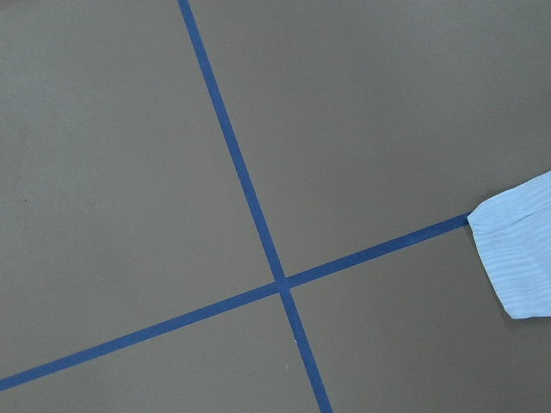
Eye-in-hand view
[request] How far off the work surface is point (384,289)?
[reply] Its height is 0.0 cm.
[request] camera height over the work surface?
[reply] It's 36.1 cm up.
